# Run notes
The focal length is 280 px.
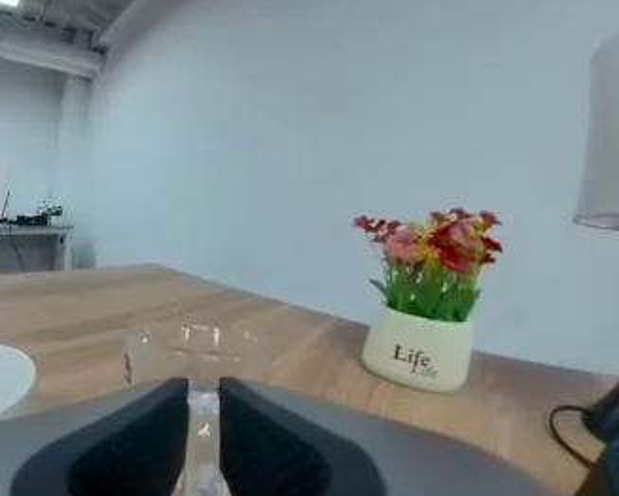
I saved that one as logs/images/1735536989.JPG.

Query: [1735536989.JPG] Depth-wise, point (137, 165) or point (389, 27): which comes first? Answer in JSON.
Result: {"estimate": "point (389, 27)"}
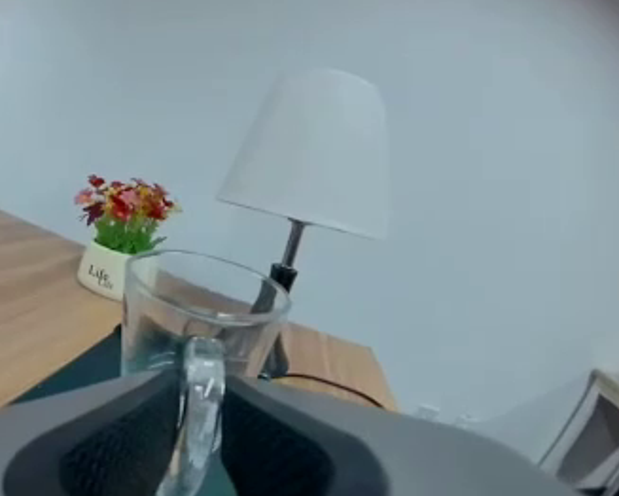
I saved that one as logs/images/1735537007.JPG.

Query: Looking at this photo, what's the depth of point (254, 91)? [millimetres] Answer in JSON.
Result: {"estimate_mm": 918}
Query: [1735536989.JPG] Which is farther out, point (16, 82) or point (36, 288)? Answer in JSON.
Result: {"estimate": "point (16, 82)"}
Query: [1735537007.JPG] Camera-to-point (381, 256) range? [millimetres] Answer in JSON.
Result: {"estimate_mm": 999}
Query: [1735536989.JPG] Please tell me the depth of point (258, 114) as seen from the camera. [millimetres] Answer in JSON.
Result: {"estimate_mm": 1165}
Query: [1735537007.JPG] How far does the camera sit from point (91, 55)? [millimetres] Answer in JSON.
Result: {"estimate_mm": 815}
